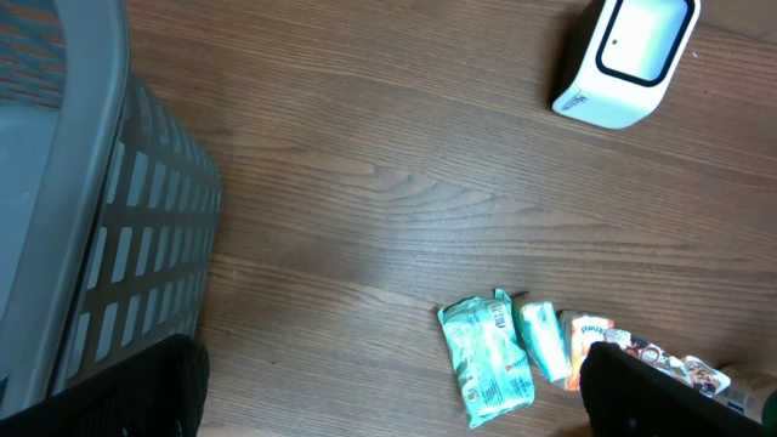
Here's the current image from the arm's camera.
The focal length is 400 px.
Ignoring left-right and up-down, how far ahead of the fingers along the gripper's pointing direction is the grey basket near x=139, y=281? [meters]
0.098 m
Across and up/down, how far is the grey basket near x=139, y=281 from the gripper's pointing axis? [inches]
5.2 in left, then 1.8 in down
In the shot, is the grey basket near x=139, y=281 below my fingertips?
no
